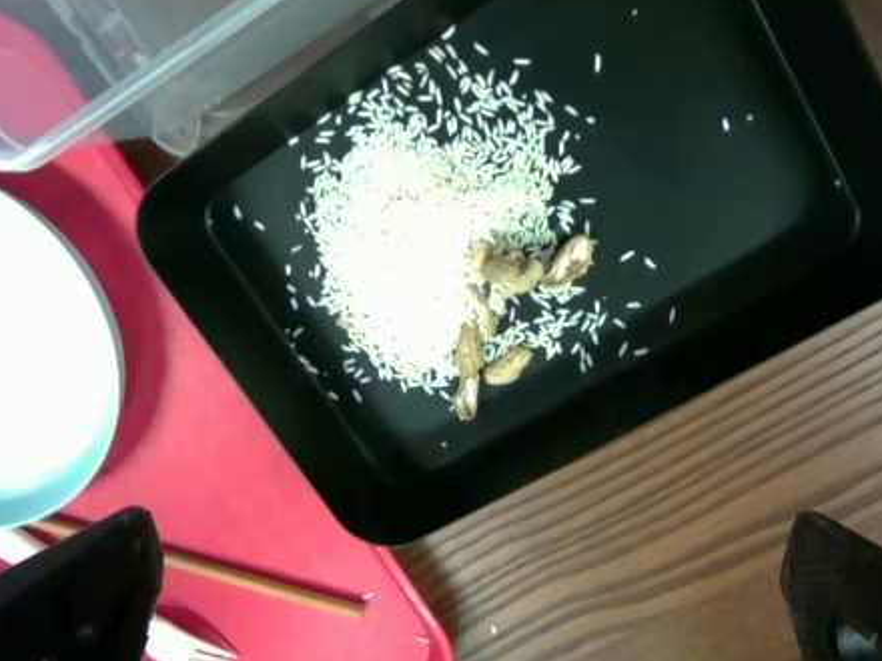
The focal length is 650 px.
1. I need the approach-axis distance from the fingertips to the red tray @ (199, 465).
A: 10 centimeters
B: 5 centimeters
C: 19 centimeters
C
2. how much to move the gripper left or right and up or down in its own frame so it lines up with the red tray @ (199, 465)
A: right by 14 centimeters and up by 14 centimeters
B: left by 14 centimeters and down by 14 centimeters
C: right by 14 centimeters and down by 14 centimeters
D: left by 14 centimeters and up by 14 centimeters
B
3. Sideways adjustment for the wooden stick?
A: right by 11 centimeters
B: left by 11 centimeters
B
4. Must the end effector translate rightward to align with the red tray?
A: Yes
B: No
B
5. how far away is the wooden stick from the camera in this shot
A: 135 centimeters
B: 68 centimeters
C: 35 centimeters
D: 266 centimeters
C
